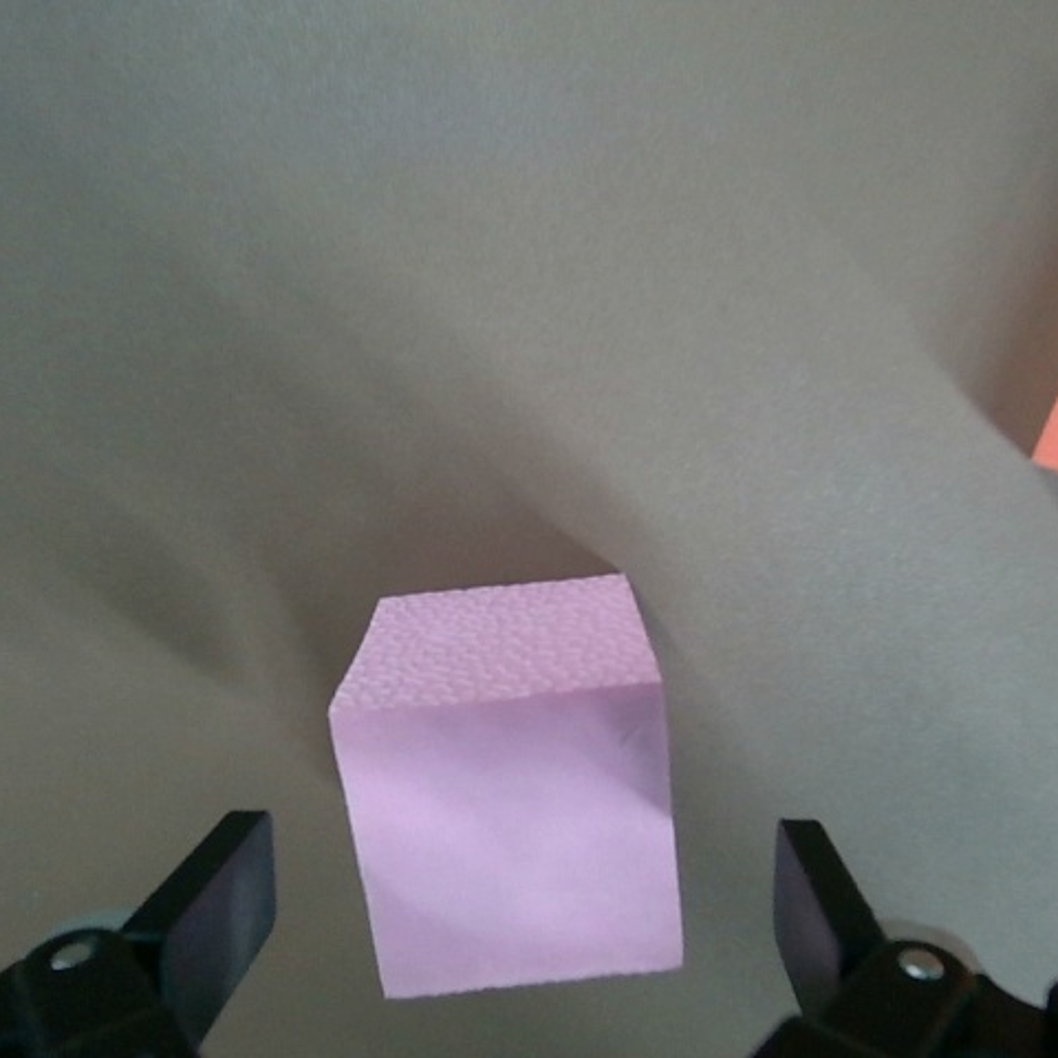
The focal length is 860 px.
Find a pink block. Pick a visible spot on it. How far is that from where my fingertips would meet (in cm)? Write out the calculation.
Where the fingertips would meet: at (526, 861), depth ≈ 16.4 cm
Pink block: at (497, 717), depth ≈ 15.0 cm
Ahead = object depth - fingertip depth = 15.0 - 16.4 = -1.4 cm
Right of the fingertips ≈ -0.4 cm
Down from the fingertips ≈ -3.1 cm
Total distance = √(ahead² + right² + down²) = √((-1.4)² + (-0.4)² + (-3.1)²) = 3.4 cm
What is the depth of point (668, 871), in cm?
16.0
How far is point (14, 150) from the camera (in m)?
0.174
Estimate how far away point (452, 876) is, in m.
0.157
